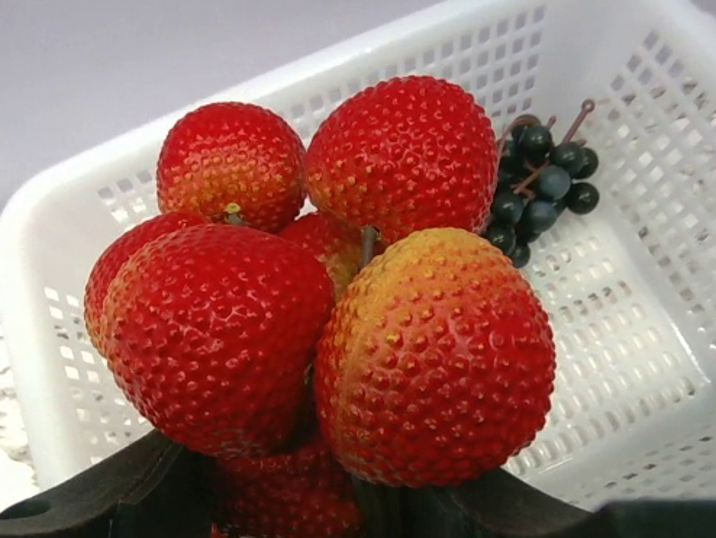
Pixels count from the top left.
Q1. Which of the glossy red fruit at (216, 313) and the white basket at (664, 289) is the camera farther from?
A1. the white basket

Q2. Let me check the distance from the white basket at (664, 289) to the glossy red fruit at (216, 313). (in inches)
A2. approx. 12.5 in

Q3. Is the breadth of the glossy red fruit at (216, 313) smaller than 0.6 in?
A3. no

